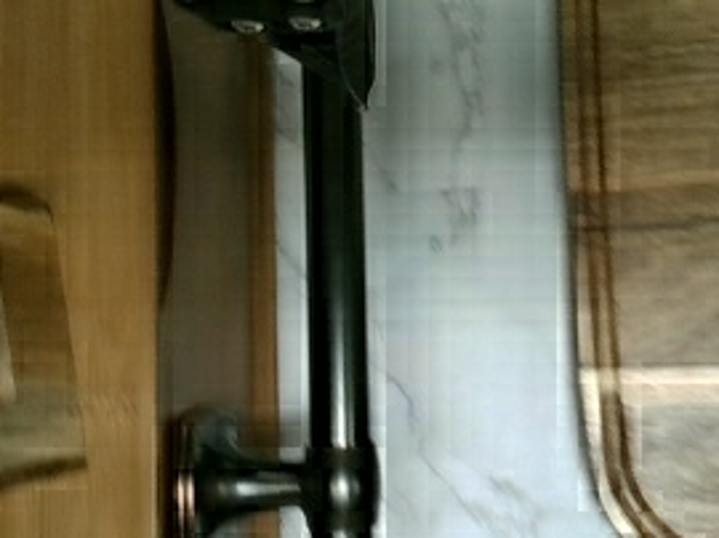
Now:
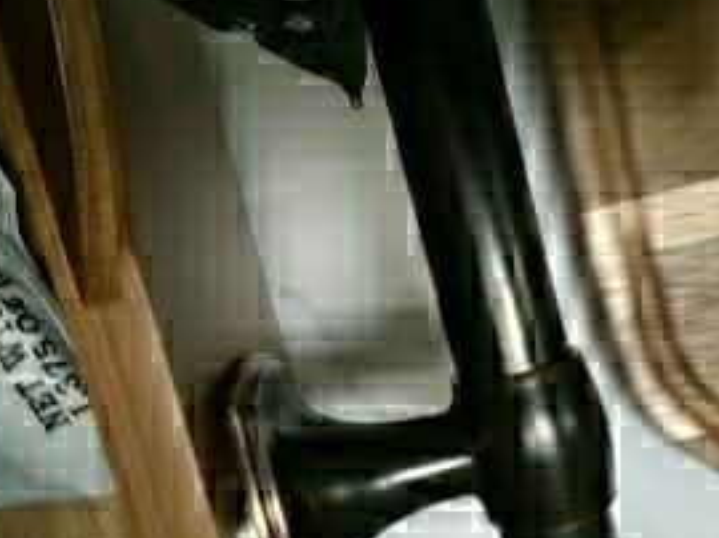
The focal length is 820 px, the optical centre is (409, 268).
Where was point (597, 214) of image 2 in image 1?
[588, 374]
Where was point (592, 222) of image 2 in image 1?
[584, 378]
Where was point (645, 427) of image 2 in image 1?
[606, 525]
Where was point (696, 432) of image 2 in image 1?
[633, 532]
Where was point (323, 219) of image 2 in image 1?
[420, 343]
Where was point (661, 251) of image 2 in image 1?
[627, 406]
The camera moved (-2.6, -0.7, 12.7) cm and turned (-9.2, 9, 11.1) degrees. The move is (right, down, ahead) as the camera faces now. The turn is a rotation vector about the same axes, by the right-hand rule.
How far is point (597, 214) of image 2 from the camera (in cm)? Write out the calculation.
Same point in image 1: (588, 374)
Lens distortion: small
Corrected for the turn = (588, 374) rotated by (9.2, -9, -11.1) degrees = (460, 218)
Disparity in x = 460 − 597 = -137 px
Pixels from centre = 460 − 409 = 51 px
Depth = (focal length × move right − pixels from centre × move ahead) / disparity = (820 × (-2.6) − 51 × 12.7) / (-137) = (-2132 − 647.7) / (-137) = -2779.7 / (-137) = 20.3 cm
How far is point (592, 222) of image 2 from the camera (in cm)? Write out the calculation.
Same point in image 1: (584, 378)
Lens distortion: small
Corrected for the turn = (584, 378) rotated by (9.2, -9, -11.1) degrees = (457, 223)
Disparity in x = 457 − 592 = -135 px
Pixels from centre = 457 − 409 = 48 px
Depth = (focal length × move right − pixels from centre × move ahead) / disparity = (820 × (-2.6) − 48 × 12.7) / (-135) = (-2132 − 609.6) / (-135) = -2741.6 / (-135) = 20.3 cm
